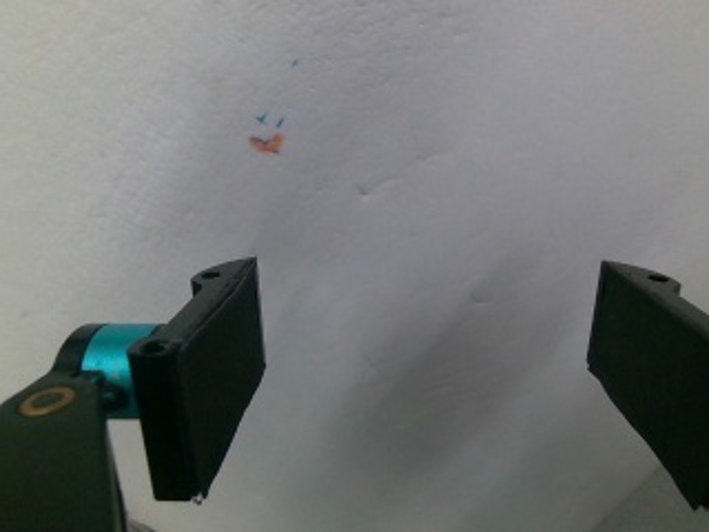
<question>Which is the more faraway one, the surface at (537, 413) or the surface at (546, 80)?
(1) the surface at (546, 80) (2) the surface at (537, 413)</question>
<answer>2</answer>
<question>Which is the more faraway one, the surface at (269, 435) or the surface at (495, 262)?
(1) the surface at (269, 435) (2) the surface at (495, 262)</question>
<answer>1</answer>
<question>the camera and the surface at (444, 23) more than 6 cm apart?
(1) Yes (2) No</question>
<answer>1</answer>
